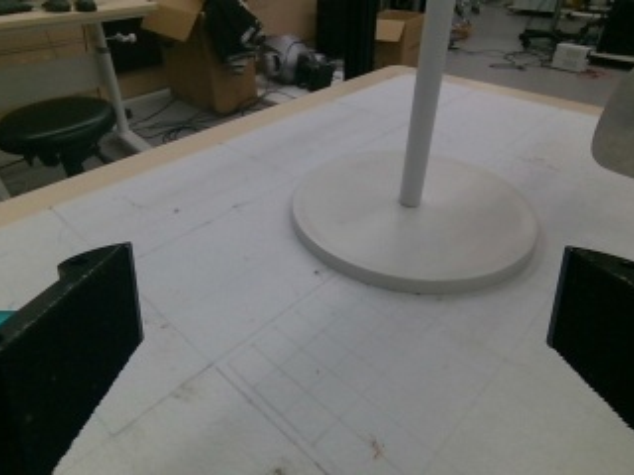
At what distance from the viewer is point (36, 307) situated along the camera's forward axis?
0.207 feet

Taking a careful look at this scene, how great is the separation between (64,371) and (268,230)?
306 mm

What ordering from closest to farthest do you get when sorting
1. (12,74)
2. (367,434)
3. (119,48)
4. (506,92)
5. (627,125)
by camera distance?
(367,434)
(627,125)
(506,92)
(12,74)
(119,48)

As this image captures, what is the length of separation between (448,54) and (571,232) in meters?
3.147

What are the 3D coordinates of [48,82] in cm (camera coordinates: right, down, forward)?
(-107.4, -62.2, 166.8)

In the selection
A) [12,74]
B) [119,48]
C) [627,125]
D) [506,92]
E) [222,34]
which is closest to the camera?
[627,125]

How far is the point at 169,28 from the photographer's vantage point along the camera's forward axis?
2.058 metres

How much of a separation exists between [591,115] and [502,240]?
37.2cm

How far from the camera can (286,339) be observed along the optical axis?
0.897ft

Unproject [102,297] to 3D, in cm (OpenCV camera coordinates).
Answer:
(-3.9, 1.1, 7.7)

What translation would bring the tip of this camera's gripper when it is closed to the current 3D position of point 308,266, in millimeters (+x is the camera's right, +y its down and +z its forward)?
(-13, 15, 217)

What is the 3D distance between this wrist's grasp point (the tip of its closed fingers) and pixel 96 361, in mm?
61

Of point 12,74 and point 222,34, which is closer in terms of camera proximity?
point 12,74

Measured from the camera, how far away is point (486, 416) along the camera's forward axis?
233 millimetres

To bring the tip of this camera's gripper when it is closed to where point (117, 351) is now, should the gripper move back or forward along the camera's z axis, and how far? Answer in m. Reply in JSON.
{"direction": "back", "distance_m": 0.032}

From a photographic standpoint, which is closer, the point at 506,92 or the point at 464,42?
the point at 506,92

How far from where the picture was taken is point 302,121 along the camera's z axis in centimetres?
56.8

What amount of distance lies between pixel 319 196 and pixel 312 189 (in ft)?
0.055

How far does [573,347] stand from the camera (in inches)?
3.52

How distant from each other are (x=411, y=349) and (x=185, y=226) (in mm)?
219

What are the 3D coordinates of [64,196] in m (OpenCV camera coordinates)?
(-0.251, -0.040, 0.416)

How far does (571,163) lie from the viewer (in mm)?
473

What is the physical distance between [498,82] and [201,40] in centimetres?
172.9

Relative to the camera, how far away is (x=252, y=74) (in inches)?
88.85

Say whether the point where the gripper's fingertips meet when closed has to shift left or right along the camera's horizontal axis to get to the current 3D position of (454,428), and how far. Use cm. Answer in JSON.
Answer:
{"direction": "right", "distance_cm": 6.6}

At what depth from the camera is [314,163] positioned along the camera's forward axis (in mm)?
473

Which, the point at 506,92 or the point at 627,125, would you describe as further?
the point at 506,92
